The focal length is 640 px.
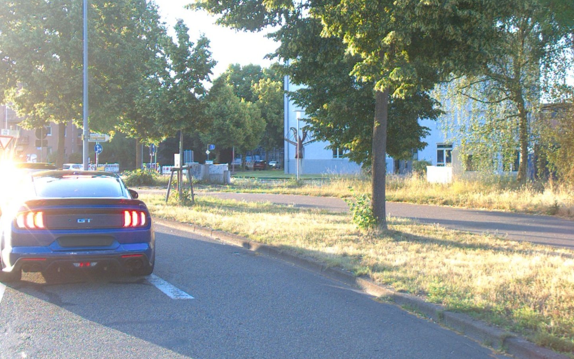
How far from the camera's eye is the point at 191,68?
20391 mm

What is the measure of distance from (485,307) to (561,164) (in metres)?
29.1

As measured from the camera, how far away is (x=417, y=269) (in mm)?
7935

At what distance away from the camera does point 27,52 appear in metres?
24.3

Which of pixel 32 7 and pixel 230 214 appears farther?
pixel 32 7

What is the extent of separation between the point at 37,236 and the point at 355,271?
12.8 ft

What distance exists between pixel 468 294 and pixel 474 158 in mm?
28475

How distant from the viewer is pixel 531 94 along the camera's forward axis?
2778 cm

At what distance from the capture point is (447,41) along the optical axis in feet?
37.2

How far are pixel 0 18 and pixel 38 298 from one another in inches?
853

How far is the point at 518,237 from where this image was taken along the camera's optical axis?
11755 mm

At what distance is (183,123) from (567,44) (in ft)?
53.0

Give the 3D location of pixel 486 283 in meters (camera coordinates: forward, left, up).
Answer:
(7.08, -2.18, -1.08)

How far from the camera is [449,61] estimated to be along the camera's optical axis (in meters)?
10.4

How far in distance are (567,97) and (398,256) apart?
20.0 metres

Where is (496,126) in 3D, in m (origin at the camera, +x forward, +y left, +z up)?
(28.67, -9.34, 2.25)

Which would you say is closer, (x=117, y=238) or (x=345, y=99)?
(x=117, y=238)

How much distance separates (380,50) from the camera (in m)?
11.5

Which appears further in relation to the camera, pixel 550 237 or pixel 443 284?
pixel 550 237

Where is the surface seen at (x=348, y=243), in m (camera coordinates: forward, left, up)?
(10.47, -1.00, -1.00)

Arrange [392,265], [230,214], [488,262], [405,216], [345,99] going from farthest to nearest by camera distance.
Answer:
[345,99], [230,214], [405,216], [488,262], [392,265]

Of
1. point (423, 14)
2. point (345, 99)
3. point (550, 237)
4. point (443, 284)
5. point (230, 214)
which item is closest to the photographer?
point (443, 284)

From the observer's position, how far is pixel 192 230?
542 inches
